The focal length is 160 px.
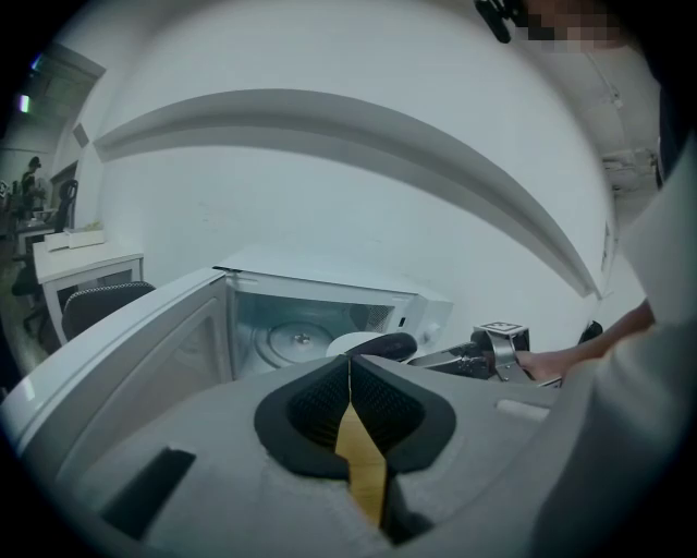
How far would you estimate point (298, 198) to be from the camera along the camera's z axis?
1.793 feet

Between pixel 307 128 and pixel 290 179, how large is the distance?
21.8 cm

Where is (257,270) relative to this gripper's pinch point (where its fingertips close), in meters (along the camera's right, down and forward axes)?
(-0.134, -0.062, 0.097)

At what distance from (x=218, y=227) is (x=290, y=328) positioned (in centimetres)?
51.4

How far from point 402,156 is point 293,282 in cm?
62.0

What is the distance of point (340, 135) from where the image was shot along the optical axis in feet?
1.63

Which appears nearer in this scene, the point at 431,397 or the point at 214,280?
the point at 431,397

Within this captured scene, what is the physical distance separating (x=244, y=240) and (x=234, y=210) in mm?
125

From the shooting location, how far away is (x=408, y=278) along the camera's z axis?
0.64 m

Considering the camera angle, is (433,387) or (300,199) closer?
(433,387)

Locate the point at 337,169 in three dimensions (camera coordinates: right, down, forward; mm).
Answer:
(-47, -388, 530)

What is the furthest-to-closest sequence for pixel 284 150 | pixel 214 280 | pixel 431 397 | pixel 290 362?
1. pixel 284 150
2. pixel 290 362
3. pixel 214 280
4. pixel 431 397

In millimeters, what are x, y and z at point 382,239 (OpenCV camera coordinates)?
(122, -141, 596)

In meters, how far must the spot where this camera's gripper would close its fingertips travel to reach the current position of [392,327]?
0.24

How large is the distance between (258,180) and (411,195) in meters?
0.58

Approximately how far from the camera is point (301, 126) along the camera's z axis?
480 mm

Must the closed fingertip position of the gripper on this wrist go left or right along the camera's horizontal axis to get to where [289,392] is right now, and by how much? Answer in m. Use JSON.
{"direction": "left", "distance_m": 0.035}

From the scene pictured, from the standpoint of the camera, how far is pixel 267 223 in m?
0.56

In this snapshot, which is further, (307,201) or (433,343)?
(307,201)

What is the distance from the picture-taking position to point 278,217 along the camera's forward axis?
0.56 m

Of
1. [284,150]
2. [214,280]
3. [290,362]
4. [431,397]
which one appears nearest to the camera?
[431,397]

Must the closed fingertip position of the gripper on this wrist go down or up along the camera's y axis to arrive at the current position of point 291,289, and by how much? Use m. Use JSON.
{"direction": "up", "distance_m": 0.036}

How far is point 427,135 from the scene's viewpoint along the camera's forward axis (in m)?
0.42

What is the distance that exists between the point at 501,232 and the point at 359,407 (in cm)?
94.1

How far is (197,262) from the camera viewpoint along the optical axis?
57.0 cm

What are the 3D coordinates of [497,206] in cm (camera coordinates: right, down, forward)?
(69.0, -33.2, 58.4)

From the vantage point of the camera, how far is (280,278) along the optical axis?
22.0 centimetres
